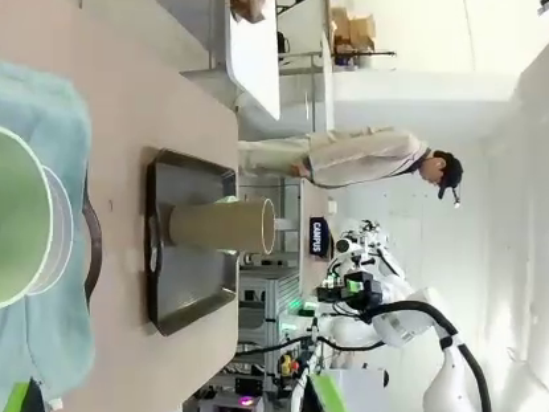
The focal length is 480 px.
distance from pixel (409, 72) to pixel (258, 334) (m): 2.76
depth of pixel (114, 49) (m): 0.61
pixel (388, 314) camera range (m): 1.09
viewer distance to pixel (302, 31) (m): 4.23
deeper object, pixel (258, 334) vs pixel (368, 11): pixel (368, 11)
